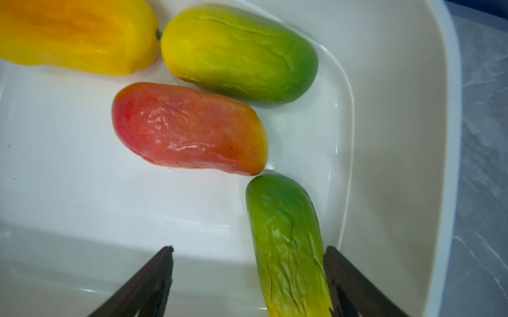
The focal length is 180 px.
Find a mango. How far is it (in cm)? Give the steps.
Location: (230, 51)
Edge pixels: (164, 31), (315, 77)
Apparent size = sqrt((315 - 164)^2 + (77 - 31)^2) = 158 px
True size ≈ 11.7 cm
Depth = focal length * true size / apparent size = 180 * 11.7 / 158 = 13.3 cm
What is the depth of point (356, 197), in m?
0.160
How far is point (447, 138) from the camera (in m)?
0.105
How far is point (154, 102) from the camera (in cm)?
11.6
